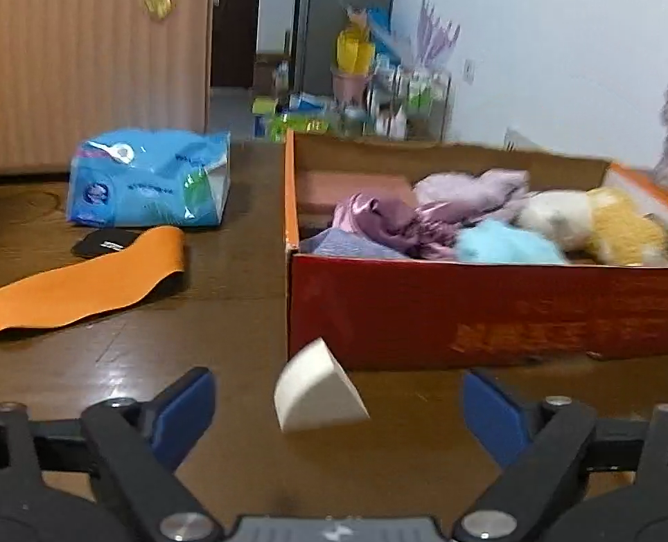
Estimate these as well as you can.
**Question:** Given 790mm, is the blue wipes pack at pixel x=148, y=188 nearer the camera than that? Reply YES or NO.
**Answer:** YES

**Question:** Say whether the white wedge sponge at pixel x=317, y=396 is located less than 300mm from the camera that shot this. Reply YES or NO.
**Answer:** YES

**Question:** How far away does pixel x=316, y=50 sit from the point where this was shot, in mm? Leave out the unit.
**Answer:** 2883

**Question:** How far away does the pink suitcase at pixel x=71, y=50 sit from the point where this was shot, in mm? Leave out the unit.
**Answer:** 411

**Question:** What's the distance from my viewpoint to the white-and-yellow plush at pixel x=599, y=219, in mm? Leave out the unit.
**Answer:** 390

**Question:** For the log: distance between the orange strap at pixel x=24, y=300 and the blue wipes pack at pixel x=148, y=188, in mm? Leave out the unit.
**Answer:** 138

**Question:** Please compute the straight-line distance between the red cardboard box at pixel x=515, y=319 and the white-and-yellow plush at pixel x=599, y=219. (in mm) Leave out the unit.
**Answer:** 188

